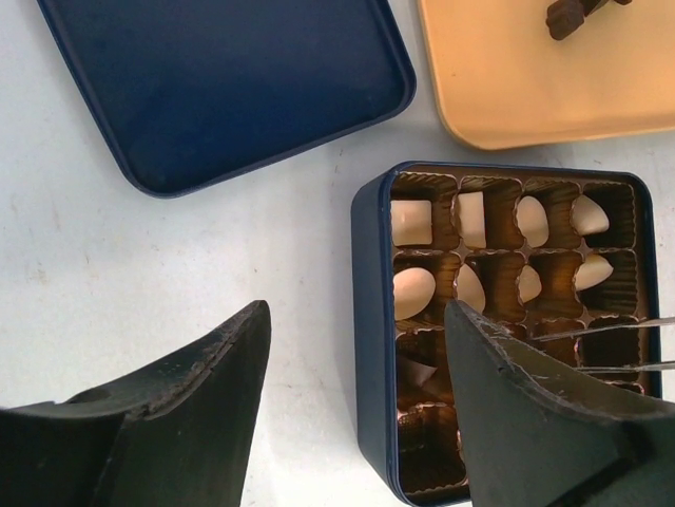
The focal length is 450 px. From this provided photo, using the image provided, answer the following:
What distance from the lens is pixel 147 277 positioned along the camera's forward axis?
0.257 metres

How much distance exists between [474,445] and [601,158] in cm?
31.2

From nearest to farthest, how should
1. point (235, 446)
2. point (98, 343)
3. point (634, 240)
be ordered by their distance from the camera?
1. point (235, 446)
2. point (98, 343)
3. point (634, 240)

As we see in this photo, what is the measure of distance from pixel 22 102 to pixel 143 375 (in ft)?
0.746

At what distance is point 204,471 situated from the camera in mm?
88

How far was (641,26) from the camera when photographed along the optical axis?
0.353 meters

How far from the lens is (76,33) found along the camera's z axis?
0.829ft

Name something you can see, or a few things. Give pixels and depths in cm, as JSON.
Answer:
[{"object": "bench", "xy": [72, 296], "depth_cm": 24.8}, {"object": "box", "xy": [369, 423], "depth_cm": 26.0}, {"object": "dark blue lid", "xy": [230, 85], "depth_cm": 27.2}, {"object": "tray", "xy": [599, 85], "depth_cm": 33.9}, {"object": "white chocolates", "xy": [412, 290], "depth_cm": 27.2}]

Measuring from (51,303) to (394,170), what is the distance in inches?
7.62

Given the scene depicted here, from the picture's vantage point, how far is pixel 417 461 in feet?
0.886

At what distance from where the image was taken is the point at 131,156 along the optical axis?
0.842ft

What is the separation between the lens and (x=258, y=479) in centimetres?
26.7

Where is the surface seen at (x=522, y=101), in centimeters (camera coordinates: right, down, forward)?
(13.5, -11.0, 32.1)

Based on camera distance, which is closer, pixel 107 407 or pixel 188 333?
pixel 107 407

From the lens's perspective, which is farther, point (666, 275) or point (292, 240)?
point (666, 275)

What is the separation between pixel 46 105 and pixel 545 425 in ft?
0.921

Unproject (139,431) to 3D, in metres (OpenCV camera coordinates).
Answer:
(-0.027, 0.024, 0.064)

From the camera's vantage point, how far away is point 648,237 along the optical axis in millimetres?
278
